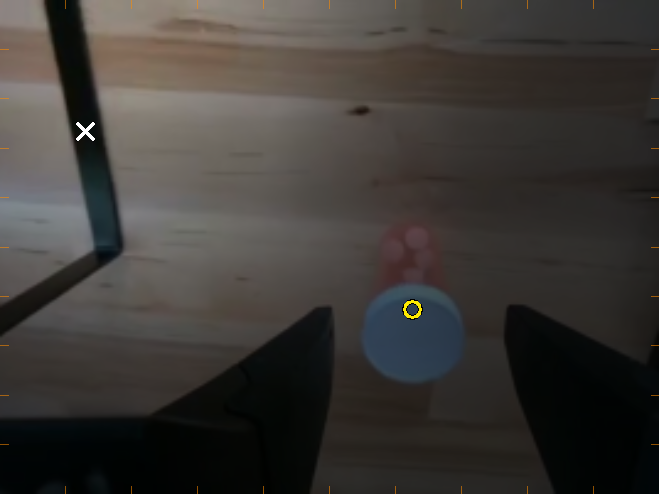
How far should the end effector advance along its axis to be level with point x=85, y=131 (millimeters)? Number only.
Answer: 68
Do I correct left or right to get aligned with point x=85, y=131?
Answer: left
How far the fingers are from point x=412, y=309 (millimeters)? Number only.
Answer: 5
